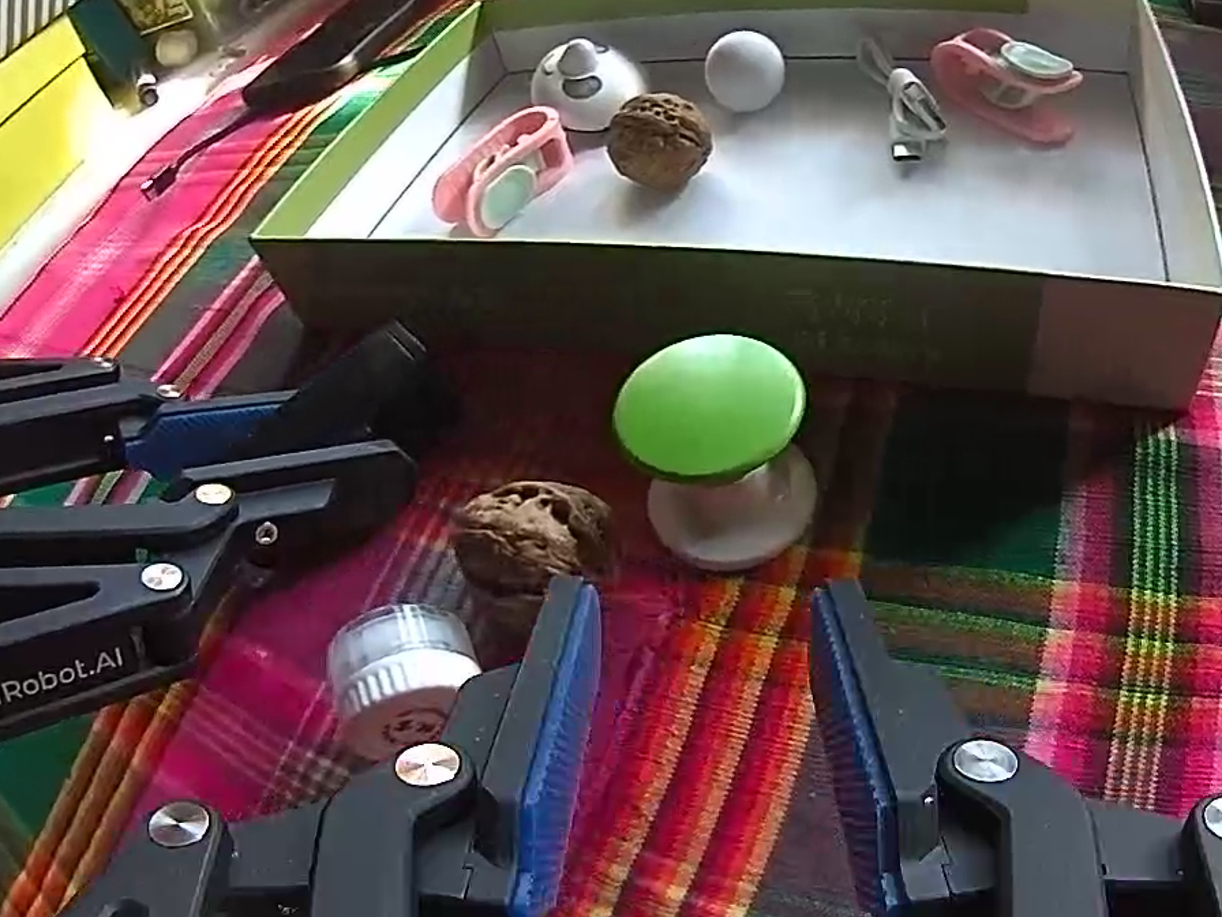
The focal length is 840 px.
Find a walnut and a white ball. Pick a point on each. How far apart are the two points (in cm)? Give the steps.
Walnut: at (659, 133), depth ≈ 22.5 cm
White ball: at (742, 71), depth ≈ 24.6 cm
Offset in the image plane ≈ 3.7 cm
Depth offset = 24.6 - 22.5 = 2.1 cm
Total distance = √(offset in the image plane² + depth offset²) = √(3.7² + 2.1²) = 4.3 cm
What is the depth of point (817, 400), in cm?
18.0
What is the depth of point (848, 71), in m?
0.27
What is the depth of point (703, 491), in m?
0.16
